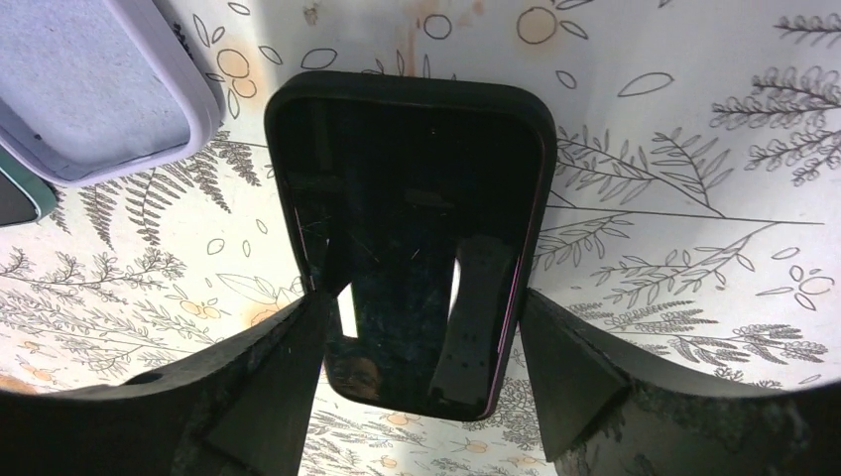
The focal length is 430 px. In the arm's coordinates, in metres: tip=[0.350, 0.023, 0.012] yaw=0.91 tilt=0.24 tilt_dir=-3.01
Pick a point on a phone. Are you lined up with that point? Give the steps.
Phone: pixel (413, 158)
Where the gripper would land: (422, 295)
Offset right in the image ~ -0.002 m
Offset up in the image ~ 0.054 m
Image right, in the arm's axes = (cos(yaw), sin(yaw)) = (cos(0.91), sin(0.91)) = (0.614, 0.790)
Image up, in the arm's axes = (-sin(yaw), cos(yaw)) = (-0.790, 0.614)
Move = offset right * image right + offset up * image up = -0.002 * (0.614, 0.790) + 0.054 * (-0.790, 0.614) = (-0.044, 0.032) m
Goal = tip + move = (0.350, 0.023) + (-0.044, 0.032) = (0.306, 0.055) m
Length of the move = sqrt((-0.044)**2 + 0.032**2) = 0.054 m
Lined up (within 0.02 m)? 0.054 >= 0.02, so no
